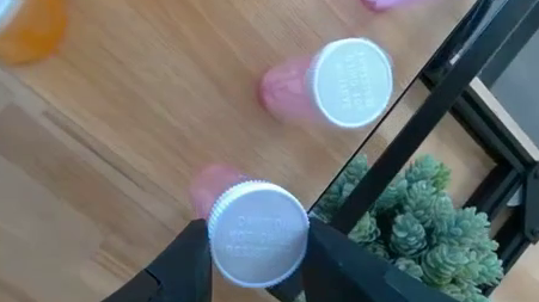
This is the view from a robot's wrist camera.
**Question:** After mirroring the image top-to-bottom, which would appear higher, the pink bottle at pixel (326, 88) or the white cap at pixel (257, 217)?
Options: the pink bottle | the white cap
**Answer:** the white cap

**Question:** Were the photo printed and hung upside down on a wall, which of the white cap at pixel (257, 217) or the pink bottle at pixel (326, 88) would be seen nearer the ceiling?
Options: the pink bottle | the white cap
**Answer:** the white cap

